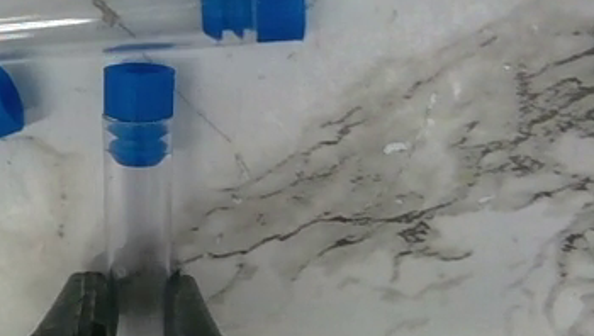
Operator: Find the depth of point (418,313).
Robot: Looks like 6.1 in.
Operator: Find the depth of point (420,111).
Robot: Looks like 5.6 in.
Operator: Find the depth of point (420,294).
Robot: Looks like 6.1 in.
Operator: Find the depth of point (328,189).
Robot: Looks like 5.7 in.
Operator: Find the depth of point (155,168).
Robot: Looks like 5.3 in.
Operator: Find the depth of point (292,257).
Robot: Looks like 5.9 in.
